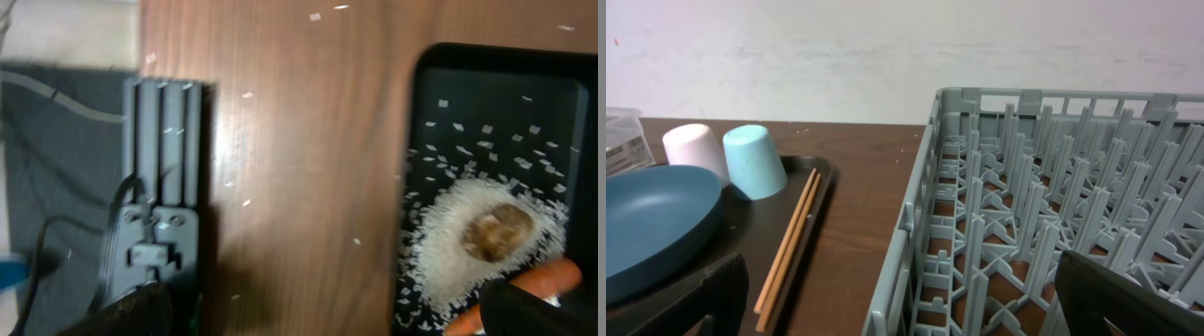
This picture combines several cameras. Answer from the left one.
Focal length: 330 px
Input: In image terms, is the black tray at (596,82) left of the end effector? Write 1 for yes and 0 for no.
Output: 0
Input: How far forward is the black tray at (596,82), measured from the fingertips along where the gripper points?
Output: The fingertips would draw level with the black tray at (596,82) after a forward move of 22.8 centimeters.
